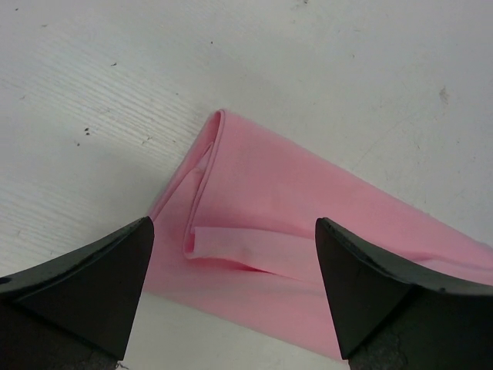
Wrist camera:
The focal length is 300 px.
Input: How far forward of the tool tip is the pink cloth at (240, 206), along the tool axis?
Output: 72 mm
